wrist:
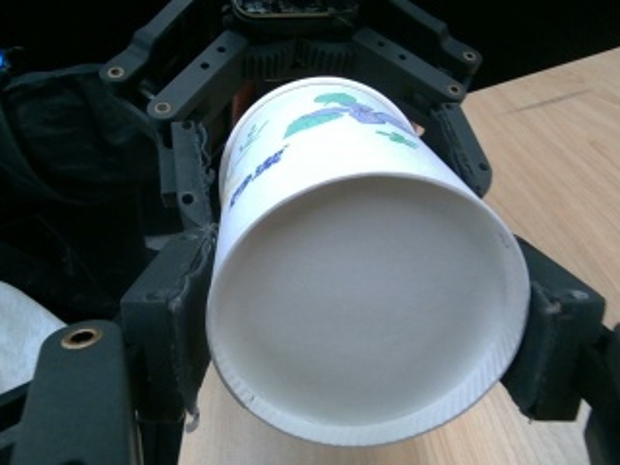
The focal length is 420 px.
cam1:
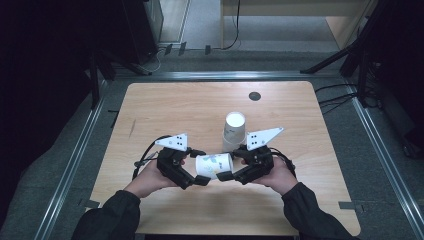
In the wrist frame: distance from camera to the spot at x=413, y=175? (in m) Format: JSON {"value_m": 0.063}
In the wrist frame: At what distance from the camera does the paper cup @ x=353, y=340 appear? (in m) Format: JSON {"value_m": 0.074}
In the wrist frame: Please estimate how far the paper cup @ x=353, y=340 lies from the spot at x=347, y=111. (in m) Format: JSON {"value_m": 0.045}
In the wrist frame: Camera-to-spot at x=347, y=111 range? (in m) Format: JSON {"value_m": 0.086}
